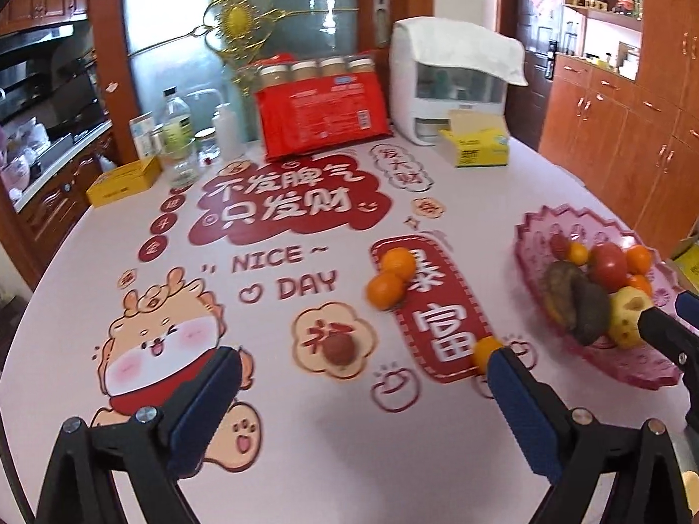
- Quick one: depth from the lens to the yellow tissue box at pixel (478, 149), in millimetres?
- 548mm
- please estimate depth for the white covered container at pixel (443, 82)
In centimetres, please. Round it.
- 55cm
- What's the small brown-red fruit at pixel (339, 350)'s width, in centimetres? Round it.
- 3cm
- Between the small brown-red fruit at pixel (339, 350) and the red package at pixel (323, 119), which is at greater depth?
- The red package
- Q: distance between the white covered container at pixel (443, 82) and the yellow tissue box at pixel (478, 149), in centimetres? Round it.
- 17cm
